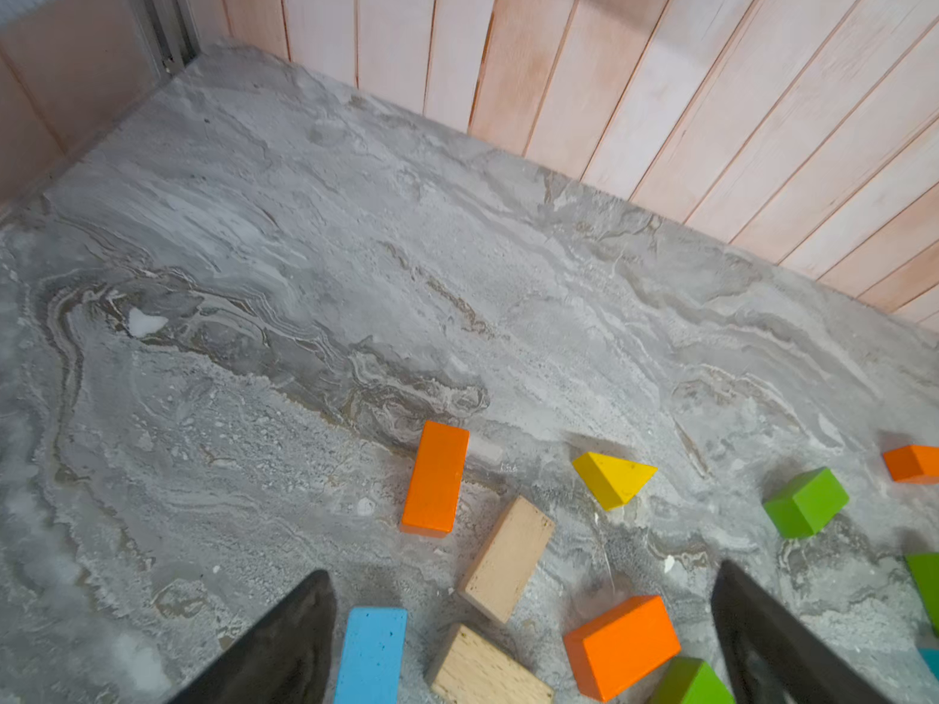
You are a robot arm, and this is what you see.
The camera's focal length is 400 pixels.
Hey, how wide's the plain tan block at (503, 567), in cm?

3.2 centimetres

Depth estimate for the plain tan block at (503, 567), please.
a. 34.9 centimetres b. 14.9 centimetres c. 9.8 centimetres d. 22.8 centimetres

d.

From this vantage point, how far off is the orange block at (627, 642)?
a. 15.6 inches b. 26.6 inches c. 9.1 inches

c.

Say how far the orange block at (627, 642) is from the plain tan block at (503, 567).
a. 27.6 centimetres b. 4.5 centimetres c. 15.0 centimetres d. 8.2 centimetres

d.

